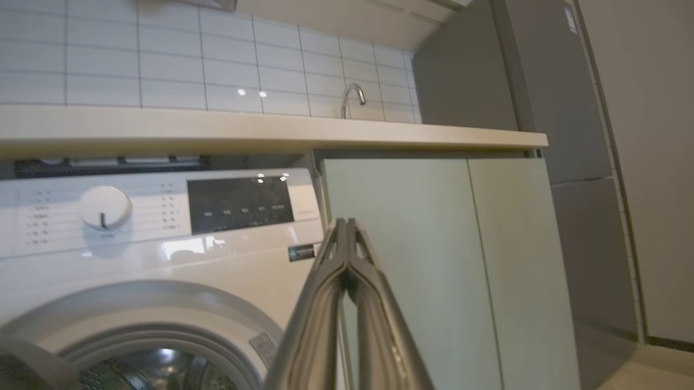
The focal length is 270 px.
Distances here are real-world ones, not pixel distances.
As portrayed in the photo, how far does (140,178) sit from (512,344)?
755mm

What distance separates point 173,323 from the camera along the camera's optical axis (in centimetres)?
33.1

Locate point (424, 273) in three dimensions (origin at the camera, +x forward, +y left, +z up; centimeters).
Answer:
(48.7, -14.4, -15.5)

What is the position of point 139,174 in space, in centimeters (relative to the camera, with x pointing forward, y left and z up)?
(36.2, 28.8, 2.1)

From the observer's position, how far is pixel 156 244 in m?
0.341

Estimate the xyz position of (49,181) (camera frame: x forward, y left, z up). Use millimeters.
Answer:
(316, 377, 11)

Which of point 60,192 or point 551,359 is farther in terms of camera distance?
point 551,359

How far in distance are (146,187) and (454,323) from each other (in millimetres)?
561

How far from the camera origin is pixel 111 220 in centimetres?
32.4

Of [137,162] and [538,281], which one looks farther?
[538,281]

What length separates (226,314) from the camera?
1.172 ft

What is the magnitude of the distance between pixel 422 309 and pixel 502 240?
27.9 cm

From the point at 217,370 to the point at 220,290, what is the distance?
0.114 meters

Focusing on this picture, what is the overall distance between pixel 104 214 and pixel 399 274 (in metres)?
0.436

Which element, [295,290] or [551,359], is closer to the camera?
[295,290]

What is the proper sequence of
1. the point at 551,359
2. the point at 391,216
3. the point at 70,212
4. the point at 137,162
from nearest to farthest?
the point at 70,212 → the point at 137,162 → the point at 391,216 → the point at 551,359

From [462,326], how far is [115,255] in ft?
1.874

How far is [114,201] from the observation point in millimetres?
332

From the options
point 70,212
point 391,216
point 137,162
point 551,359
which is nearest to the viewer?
point 70,212

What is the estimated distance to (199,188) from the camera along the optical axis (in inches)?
15.25

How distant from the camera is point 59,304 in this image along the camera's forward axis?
289mm

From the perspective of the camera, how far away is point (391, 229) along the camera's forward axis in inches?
18.69

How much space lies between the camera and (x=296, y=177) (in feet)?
1.488
